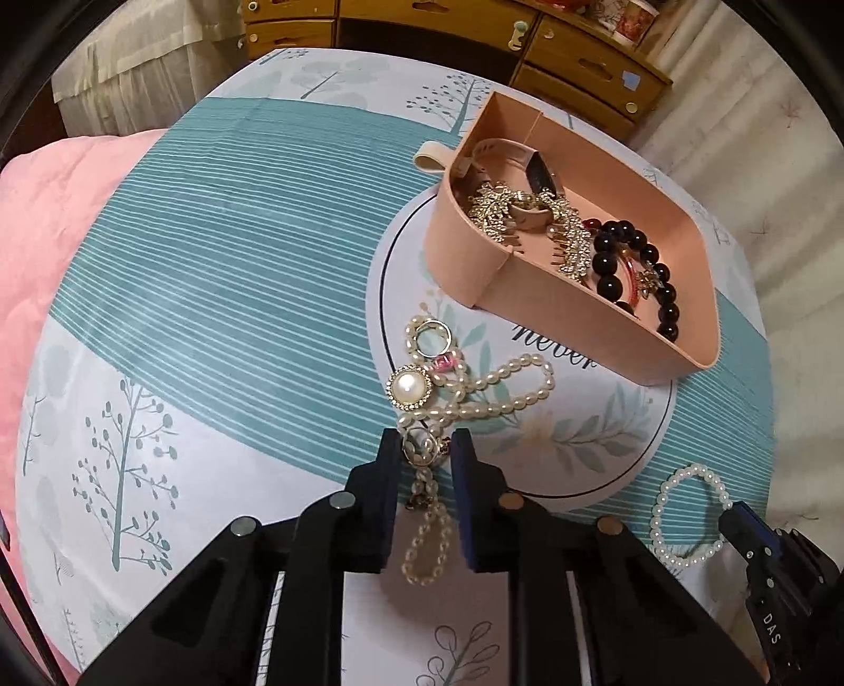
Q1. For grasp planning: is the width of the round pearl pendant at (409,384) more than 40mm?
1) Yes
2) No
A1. 2) No

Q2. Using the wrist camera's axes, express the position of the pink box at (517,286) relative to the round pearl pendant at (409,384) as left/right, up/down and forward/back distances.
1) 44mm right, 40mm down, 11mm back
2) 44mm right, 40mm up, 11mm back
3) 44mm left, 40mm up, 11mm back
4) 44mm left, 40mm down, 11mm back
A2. 2) 44mm right, 40mm up, 11mm back

